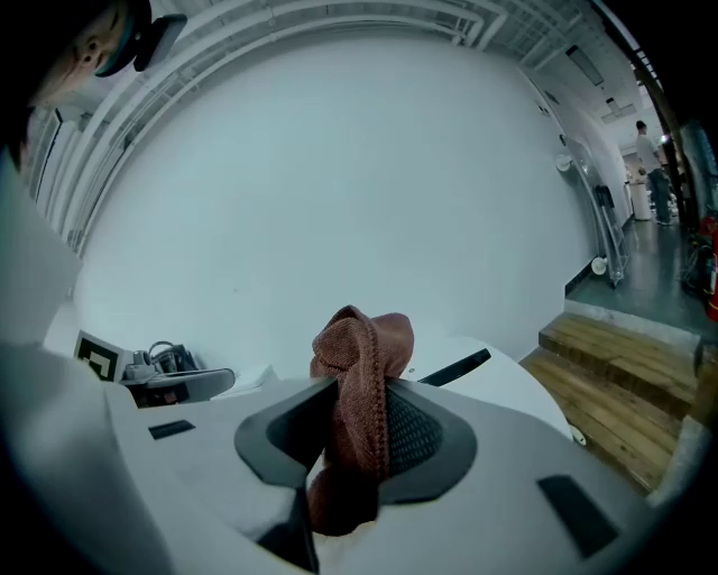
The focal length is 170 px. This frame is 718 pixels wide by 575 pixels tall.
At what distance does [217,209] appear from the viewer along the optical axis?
1.916 feet

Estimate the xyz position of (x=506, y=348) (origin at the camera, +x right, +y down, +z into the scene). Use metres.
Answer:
(0.824, 0.325, 0.744)

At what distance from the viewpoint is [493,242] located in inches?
26.20

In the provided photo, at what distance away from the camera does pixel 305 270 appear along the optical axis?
2.114ft

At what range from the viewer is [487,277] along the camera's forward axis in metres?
0.69

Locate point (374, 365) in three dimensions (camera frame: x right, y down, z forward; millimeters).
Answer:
(8, 40, 87)

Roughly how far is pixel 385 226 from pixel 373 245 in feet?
0.30

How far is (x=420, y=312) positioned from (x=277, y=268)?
0.61 meters

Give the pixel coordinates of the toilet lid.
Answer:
(511,394)

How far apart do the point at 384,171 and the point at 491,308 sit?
0.80 m

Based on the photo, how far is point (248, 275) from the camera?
0.63 m

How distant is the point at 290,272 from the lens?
0.64 m

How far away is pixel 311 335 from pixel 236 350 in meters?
0.39

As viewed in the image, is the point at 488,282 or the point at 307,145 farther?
the point at 488,282

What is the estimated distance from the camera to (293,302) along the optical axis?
657mm

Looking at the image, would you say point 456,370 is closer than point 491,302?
Yes

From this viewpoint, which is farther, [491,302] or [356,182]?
[491,302]

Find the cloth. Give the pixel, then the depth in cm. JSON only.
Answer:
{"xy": [361, 361], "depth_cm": 9.2}

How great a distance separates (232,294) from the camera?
25.05 inches
